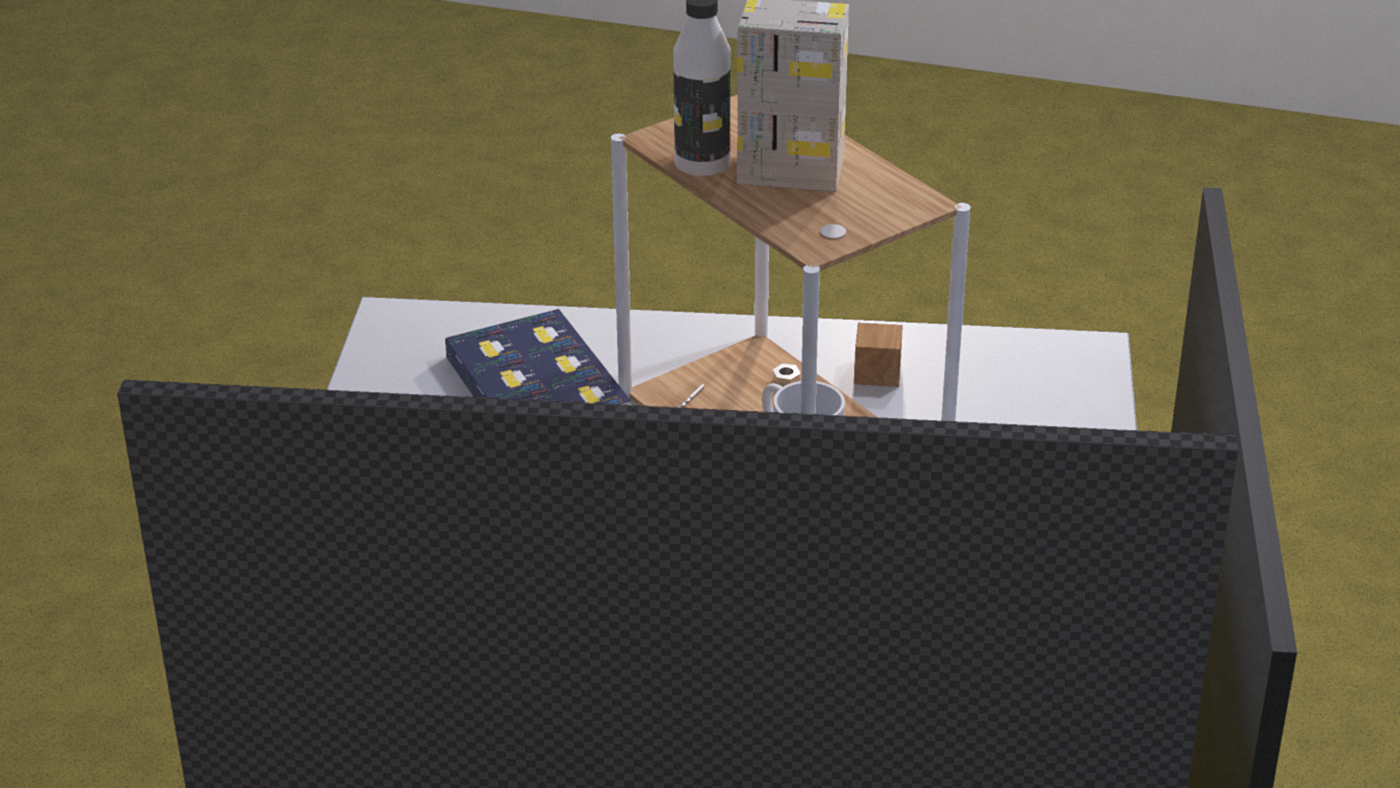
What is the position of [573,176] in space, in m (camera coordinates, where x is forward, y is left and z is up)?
(4.635, 0.241, 0.414)

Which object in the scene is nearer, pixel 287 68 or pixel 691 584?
pixel 691 584

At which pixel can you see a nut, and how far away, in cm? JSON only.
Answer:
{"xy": [785, 375], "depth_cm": 261.0}

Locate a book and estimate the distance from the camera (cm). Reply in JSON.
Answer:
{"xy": [532, 362], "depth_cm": 260.3}

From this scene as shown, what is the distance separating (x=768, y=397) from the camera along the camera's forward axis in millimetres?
2496

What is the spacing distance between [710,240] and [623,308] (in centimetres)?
192.8

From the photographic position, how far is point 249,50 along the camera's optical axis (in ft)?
16.637

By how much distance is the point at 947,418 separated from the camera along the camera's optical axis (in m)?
2.437

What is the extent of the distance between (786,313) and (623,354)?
1701mm

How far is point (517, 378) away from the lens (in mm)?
2578

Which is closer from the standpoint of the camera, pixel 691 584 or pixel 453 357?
pixel 691 584

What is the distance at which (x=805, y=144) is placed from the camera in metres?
2.304

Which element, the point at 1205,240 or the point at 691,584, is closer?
the point at 691,584

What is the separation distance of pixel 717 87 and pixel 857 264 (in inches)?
82.08

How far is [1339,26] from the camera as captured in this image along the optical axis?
470.8 centimetres

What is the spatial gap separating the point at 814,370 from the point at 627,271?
31.1 centimetres

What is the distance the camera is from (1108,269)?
4354 mm

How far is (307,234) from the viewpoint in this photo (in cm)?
446.6

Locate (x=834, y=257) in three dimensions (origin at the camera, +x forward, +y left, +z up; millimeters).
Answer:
(2232, -123, 125)
